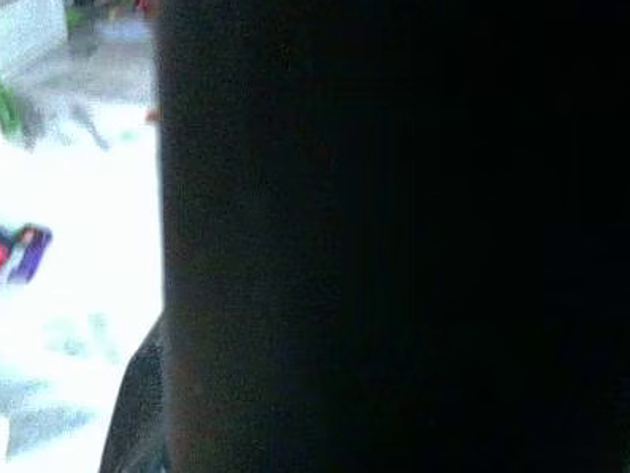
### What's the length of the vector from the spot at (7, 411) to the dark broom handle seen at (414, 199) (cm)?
Around 110.3cm, point to point.

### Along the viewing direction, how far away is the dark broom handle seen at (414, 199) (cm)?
That's 5.3cm.

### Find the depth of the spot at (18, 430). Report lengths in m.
I'd say 0.975m.

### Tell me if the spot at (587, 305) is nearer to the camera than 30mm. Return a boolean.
false

